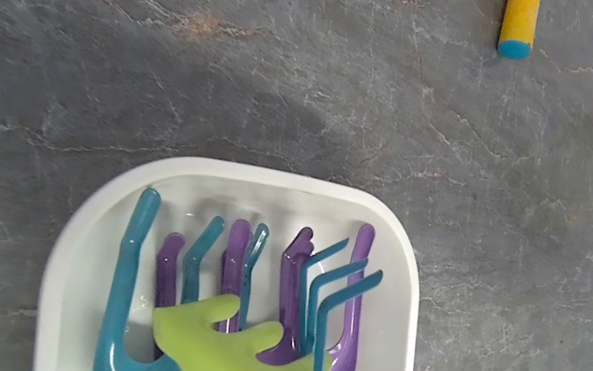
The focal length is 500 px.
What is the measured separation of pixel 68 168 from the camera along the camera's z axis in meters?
0.222

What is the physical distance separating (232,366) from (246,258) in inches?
2.74

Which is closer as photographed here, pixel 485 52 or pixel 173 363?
pixel 173 363

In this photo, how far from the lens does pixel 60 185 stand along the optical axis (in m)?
0.220

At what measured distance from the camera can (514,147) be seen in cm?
39.9

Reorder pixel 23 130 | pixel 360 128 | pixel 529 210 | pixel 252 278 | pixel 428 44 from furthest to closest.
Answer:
pixel 529 210 > pixel 428 44 > pixel 360 128 > pixel 252 278 > pixel 23 130

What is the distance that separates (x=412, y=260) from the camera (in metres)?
0.240

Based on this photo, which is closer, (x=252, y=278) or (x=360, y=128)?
(x=252, y=278)

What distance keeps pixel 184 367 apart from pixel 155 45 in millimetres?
134

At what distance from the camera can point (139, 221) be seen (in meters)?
0.208

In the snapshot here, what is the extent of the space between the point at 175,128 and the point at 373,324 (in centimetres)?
13.2

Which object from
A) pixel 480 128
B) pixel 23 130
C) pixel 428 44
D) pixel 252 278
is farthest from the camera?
pixel 480 128

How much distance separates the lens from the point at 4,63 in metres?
0.212

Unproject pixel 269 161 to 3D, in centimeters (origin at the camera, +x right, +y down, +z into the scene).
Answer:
(-1.3, -1.0, 27.4)

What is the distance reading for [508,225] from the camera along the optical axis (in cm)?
39.4

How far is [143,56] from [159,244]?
78mm

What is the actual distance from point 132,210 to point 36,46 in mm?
68

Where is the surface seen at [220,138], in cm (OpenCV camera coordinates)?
(-3.6, -2.0, 25.9)

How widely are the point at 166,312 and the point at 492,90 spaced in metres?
0.292

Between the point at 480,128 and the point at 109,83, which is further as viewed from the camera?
the point at 480,128

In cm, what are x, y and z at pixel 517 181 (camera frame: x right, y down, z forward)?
(18.6, -0.3, 40.2)

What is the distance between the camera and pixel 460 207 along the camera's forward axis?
0.360 metres

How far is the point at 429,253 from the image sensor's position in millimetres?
340
